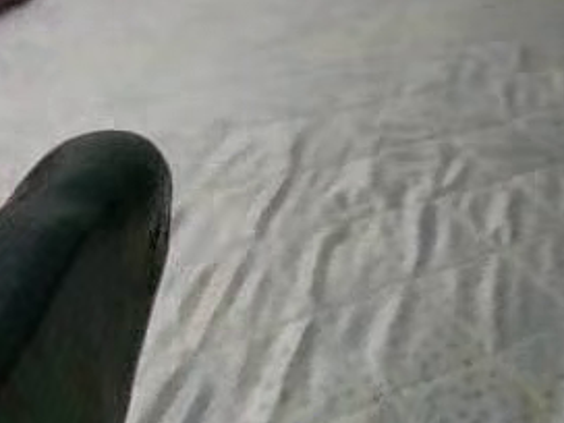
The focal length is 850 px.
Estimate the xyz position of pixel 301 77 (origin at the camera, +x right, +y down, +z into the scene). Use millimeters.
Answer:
(25, -162, 1010)

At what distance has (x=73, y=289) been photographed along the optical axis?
76 mm

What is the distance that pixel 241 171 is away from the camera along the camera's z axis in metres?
0.839

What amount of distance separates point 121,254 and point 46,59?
988 millimetres

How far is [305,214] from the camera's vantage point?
30.84 inches

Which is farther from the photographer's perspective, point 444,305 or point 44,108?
point 44,108

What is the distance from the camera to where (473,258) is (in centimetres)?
74.0

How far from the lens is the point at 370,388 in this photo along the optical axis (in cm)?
61.4

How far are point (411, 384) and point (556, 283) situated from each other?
18.3 centimetres

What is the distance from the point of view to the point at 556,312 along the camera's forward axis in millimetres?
686

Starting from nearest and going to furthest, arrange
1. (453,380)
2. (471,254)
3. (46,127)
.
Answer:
(453,380) < (471,254) < (46,127)

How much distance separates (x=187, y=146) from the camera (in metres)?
0.871

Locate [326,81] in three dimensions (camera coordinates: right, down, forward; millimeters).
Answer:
(55, -156, 1003)

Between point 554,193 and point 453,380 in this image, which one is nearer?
point 453,380

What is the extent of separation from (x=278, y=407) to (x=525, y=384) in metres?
0.183

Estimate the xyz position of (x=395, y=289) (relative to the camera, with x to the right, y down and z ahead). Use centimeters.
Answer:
(9.5, 6.4, 70.3)

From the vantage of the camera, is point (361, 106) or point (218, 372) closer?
point (218, 372)

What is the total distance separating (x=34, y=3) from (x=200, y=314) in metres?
0.662

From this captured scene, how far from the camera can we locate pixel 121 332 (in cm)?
9.2

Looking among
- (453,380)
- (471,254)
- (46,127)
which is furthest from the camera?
(46,127)

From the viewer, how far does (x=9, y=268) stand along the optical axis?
0.074 meters

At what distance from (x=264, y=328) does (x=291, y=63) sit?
0.469 metres

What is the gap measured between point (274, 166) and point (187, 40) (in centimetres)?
31.1
